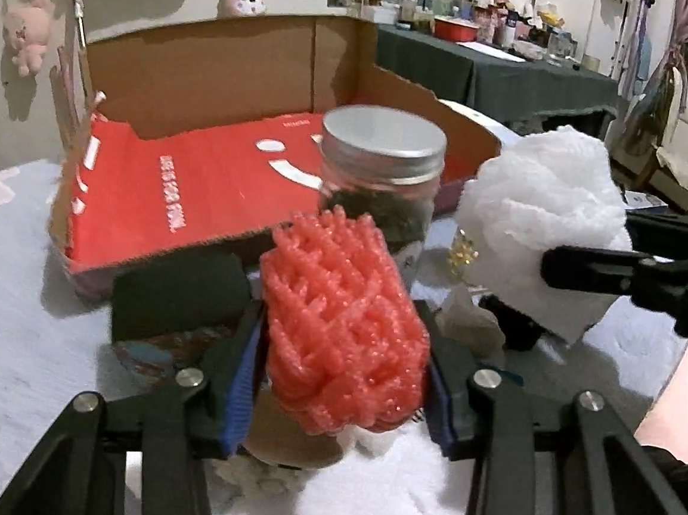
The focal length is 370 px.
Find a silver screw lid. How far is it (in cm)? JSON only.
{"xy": [394, 146], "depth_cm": 14.5}
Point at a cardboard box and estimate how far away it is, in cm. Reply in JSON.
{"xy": [175, 79], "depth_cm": 38.1}
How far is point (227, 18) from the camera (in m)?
0.369
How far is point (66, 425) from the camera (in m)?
0.053
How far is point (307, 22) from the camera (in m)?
0.414
